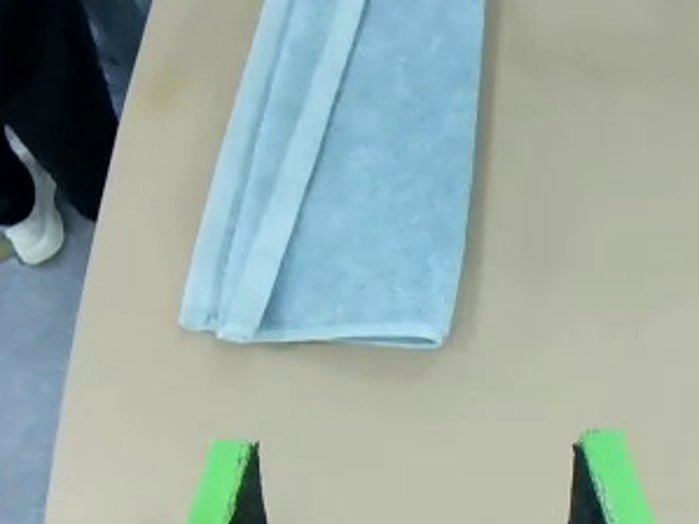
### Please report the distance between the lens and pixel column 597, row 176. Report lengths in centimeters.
48.6cm.

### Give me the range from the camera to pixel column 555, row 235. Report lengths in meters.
0.479m.

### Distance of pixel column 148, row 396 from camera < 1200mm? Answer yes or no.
Yes.

